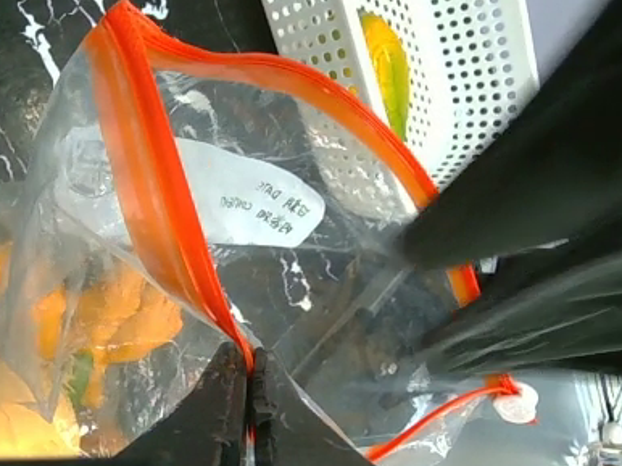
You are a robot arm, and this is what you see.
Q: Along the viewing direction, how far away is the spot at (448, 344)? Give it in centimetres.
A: 14.1 cm
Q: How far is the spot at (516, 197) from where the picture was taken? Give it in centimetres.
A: 15.2 cm
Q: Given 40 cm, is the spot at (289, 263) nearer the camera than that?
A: yes
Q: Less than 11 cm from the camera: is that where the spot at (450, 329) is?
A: no
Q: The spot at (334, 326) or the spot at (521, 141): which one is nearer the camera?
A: the spot at (521, 141)
